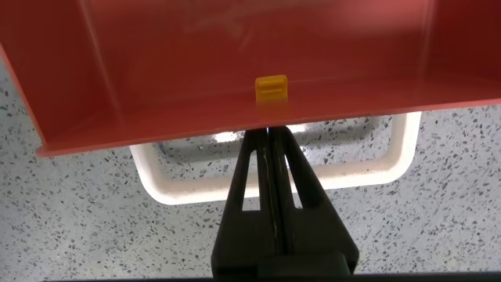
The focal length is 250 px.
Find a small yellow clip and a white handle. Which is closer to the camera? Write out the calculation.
Small yellow clip: at (270, 84), depth ≈ 11.5 cm
White handle: at (376, 171), depth ≈ 13.8 cm
Depths: 11.5 < 13.8
Closer: small yellow clip
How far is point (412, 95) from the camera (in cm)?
10.3
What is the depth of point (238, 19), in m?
0.140
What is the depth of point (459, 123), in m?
0.167
